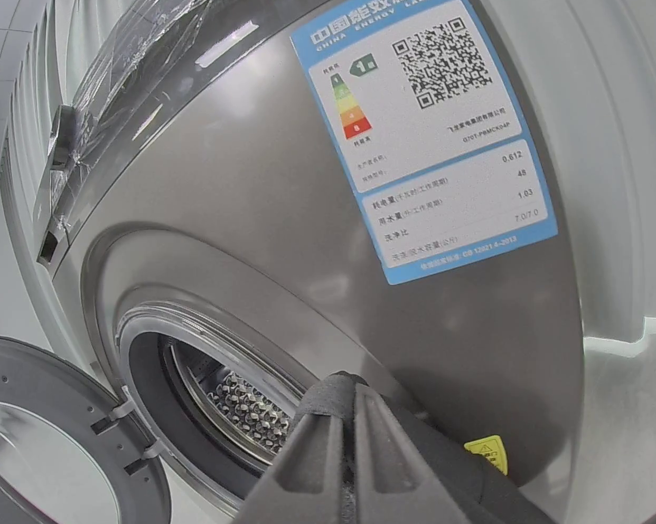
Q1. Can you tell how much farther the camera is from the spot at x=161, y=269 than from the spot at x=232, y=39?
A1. ~0.09 meters.

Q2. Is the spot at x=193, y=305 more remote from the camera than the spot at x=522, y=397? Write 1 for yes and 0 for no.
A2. 1

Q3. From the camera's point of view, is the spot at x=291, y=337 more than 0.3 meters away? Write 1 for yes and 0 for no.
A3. 0

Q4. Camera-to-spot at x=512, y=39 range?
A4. ~0.06 meters.

